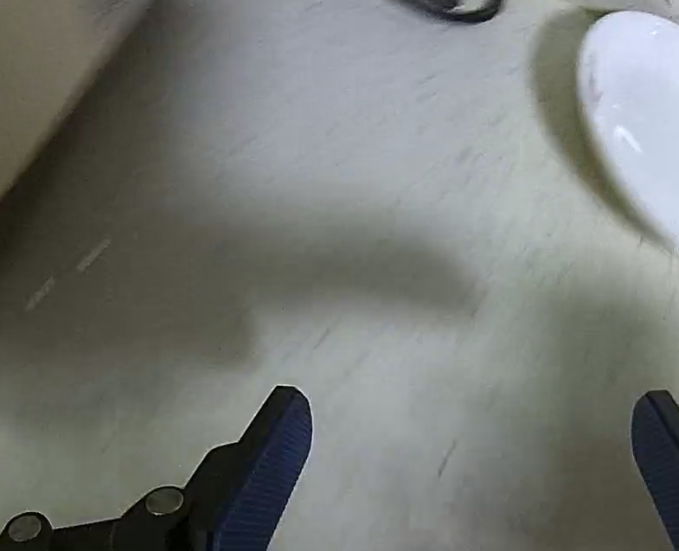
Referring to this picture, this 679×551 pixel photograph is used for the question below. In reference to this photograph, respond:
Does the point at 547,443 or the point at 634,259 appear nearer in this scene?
the point at 547,443

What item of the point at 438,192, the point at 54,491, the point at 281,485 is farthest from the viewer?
the point at 438,192

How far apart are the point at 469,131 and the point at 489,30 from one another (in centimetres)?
6.8

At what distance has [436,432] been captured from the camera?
0.18 metres

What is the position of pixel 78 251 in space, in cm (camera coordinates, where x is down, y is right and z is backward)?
(-0.7, -9.6, -17.6)

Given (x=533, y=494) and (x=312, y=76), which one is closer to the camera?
(x=533, y=494)

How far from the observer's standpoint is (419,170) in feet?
0.68

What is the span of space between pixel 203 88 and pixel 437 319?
13.0cm

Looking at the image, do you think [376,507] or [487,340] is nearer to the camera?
[376,507]

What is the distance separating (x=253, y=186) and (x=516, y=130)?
120 millimetres

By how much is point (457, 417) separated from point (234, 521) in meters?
0.12

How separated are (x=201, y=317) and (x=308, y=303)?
3.7 cm

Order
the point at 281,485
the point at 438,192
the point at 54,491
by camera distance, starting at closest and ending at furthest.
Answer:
the point at 281,485 → the point at 54,491 → the point at 438,192

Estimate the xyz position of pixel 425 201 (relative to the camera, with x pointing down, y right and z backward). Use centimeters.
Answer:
(-2.9, 3.3, -20.4)

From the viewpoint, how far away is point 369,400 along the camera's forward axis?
177 mm

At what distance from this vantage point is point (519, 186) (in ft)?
0.70

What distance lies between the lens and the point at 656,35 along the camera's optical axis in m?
0.24

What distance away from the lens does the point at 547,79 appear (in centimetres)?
23.8

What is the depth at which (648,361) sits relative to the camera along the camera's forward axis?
0.652ft

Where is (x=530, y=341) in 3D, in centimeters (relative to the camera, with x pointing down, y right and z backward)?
(2.6, 7.2, -19.4)

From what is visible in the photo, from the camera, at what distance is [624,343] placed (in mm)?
200

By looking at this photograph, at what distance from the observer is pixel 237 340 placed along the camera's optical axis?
0.18 metres

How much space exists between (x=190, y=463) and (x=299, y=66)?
0.16m
